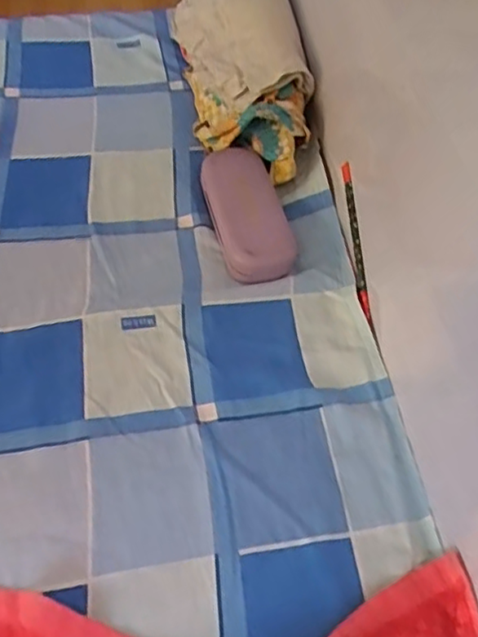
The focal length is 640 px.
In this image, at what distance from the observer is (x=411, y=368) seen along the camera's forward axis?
0.567 metres

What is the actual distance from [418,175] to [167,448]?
36.3cm

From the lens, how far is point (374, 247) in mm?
602

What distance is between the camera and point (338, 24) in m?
0.641

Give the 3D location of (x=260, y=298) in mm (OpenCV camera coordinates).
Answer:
(20, -19, 595)

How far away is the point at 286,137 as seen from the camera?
0.632 meters

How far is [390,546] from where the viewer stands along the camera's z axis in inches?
18.80

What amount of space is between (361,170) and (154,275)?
238 mm

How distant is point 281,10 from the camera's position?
2.247ft

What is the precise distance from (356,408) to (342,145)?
27.6cm

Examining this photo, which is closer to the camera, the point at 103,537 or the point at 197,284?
the point at 103,537

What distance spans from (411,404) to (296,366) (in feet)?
0.349

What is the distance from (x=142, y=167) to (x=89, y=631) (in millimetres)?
443

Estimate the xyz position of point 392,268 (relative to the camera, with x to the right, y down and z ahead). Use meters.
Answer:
(0.146, -0.047, 0.597)

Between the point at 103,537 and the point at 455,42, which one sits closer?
the point at 103,537

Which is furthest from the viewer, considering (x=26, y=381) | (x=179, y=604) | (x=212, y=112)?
(x=212, y=112)

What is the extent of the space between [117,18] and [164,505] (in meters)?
0.557

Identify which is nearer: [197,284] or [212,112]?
[197,284]

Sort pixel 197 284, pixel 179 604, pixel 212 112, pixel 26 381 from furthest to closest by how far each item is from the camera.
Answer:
pixel 212 112 → pixel 197 284 → pixel 26 381 → pixel 179 604

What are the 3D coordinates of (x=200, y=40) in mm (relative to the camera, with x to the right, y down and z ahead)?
(-43, -305, 685)

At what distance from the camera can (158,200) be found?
2.186 ft

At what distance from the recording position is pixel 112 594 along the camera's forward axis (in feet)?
1.497

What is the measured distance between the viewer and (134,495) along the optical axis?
494 mm
